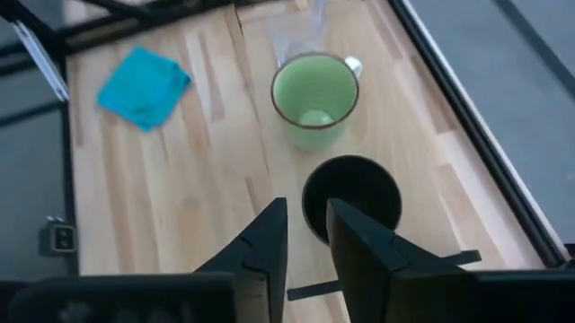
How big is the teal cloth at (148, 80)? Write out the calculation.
True size ≈ 14.8 cm
Edge pixels: (125, 117), (163, 58)
Size in pixels = sqrt((163 - 125)^2 + (117 - 58)^2) = 70 px
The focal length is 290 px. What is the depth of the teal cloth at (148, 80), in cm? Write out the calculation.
Distance from the camera = focal length * true size / size in pixels = 290 * 14.8 / 70 = 61.3 cm
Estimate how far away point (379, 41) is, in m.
0.608
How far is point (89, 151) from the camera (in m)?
0.580
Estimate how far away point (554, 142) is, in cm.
137.9
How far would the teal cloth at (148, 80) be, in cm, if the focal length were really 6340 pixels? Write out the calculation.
Distance from the camera = focal length * true size / size in pixels = 6340 * 14.8 / 70 = 1340.5 cm
